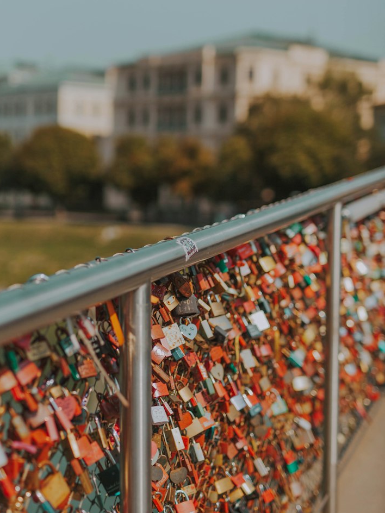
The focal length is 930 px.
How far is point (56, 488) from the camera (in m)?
1.609
